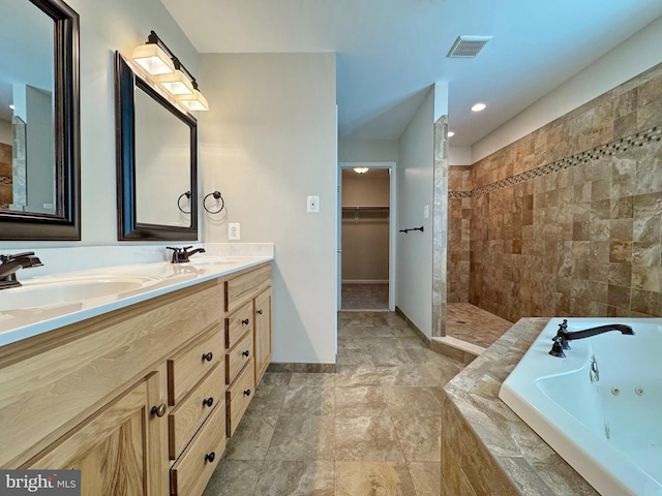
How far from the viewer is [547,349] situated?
3.42 ft

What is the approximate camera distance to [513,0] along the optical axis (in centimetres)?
143

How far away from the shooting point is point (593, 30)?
1.63 m

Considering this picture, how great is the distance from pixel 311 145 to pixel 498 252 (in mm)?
2653

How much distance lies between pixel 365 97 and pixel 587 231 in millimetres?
2184

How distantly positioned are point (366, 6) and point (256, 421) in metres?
2.47

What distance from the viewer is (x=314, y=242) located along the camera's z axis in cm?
189

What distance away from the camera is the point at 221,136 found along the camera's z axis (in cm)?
185

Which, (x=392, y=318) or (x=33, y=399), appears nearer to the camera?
(x=33, y=399)

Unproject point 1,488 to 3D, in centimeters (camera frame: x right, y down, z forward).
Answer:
(-50, 36, 38)

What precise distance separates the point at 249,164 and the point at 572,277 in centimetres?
276

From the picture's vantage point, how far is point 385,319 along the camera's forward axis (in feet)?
10.3

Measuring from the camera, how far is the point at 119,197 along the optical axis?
1.19 meters

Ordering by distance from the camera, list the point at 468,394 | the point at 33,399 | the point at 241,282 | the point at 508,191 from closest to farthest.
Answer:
the point at 33,399
the point at 468,394
the point at 241,282
the point at 508,191

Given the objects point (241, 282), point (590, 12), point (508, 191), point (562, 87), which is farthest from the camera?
point (508, 191)

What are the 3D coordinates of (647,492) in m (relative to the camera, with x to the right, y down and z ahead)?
(0.57, 0.44, 0.45)

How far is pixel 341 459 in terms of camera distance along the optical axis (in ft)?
3.82

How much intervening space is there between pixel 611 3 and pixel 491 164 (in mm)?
1844

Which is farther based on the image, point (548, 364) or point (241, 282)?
point (241, 282)

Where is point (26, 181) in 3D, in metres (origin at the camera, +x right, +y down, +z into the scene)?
(-1.01, -0.22, 0.83)

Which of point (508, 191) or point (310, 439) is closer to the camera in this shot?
point (310, 439)

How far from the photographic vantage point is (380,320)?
311 centimetres

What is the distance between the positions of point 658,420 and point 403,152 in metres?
2.87
